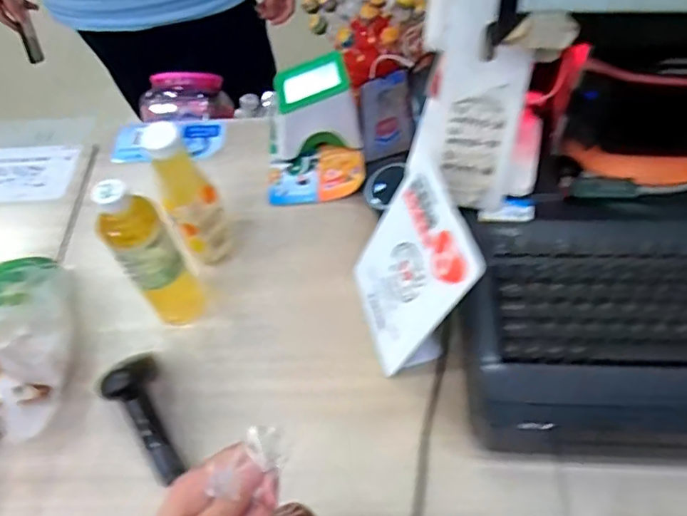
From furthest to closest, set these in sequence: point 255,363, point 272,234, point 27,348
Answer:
1. point 272,234
2. point 255,363
3. point 27,348

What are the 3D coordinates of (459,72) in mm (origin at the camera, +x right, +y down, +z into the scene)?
(113, -181, 542)

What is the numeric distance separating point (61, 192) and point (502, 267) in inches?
26.31

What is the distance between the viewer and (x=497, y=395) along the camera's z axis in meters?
0.502

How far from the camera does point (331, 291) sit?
2.349 feet

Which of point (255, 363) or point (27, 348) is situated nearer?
point (27, 348)

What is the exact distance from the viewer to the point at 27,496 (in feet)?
1.924

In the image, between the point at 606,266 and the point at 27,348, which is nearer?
the point at 606,266

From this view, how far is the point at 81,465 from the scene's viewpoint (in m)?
0.598

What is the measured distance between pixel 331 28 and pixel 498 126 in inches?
15.12

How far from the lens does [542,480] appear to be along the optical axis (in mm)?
552

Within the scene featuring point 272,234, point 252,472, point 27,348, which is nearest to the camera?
point 252,472

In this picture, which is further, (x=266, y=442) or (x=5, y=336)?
(x=5, y=336)

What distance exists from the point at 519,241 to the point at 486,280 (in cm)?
5.0

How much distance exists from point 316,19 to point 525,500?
0.679m

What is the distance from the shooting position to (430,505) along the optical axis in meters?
0.547

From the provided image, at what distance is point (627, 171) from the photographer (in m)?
0.592

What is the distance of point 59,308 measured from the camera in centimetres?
63.4

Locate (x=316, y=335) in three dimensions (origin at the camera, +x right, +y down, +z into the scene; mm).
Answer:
(-34, 96, 693)

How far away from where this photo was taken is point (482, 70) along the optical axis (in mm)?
532

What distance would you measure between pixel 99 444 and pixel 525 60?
0.586 metres

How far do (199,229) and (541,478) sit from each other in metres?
0.464

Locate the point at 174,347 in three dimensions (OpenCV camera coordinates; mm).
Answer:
(-204, 108, 668)
